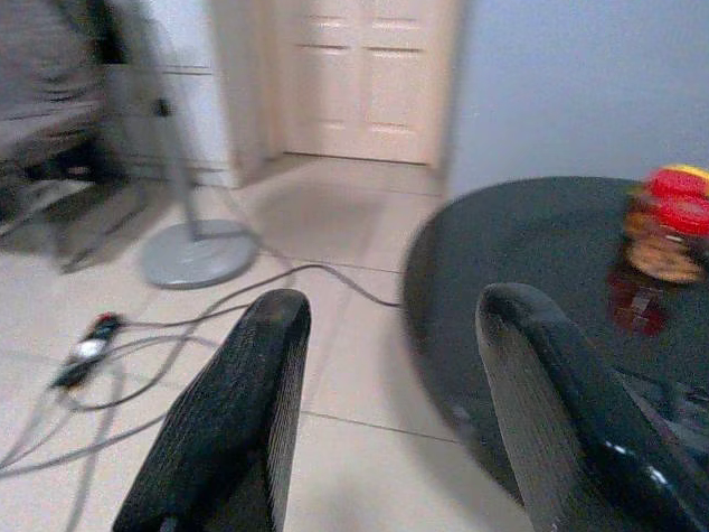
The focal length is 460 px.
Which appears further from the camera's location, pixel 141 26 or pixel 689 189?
pixel 141 26

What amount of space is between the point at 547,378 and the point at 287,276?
48.75 inches

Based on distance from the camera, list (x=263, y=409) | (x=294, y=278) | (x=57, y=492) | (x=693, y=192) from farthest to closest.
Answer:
(x=294, y=278), (x=57, y=492), (x=693, y=192), (x=263, y=409)

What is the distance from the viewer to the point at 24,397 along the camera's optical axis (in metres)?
0.973

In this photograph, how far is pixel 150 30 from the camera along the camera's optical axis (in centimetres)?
98.1

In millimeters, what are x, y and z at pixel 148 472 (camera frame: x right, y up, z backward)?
(-28, -28, -63)

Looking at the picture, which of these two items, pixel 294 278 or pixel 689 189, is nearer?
pixel 689 189

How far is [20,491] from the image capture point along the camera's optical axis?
82.6cm

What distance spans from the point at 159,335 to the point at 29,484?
1.223ft

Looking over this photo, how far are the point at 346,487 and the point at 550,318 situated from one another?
85.3 cm

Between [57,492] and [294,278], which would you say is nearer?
[57,492]

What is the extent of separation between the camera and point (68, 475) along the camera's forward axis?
0.848m

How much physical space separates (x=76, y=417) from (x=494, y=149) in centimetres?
106.4

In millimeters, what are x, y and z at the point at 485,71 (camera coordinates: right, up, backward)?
(276, 408, -953)

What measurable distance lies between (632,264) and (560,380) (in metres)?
0.766

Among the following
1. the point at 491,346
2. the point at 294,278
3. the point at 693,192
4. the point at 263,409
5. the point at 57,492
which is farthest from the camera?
the point at 294,278

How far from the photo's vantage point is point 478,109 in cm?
100.1

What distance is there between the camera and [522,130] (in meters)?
1.003

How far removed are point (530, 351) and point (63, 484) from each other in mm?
1018

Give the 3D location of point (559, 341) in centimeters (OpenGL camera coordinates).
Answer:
(3.3, -1.2, -7.2)

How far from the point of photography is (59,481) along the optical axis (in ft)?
2.752

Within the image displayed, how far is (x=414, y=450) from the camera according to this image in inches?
34.99

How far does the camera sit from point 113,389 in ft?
3.244
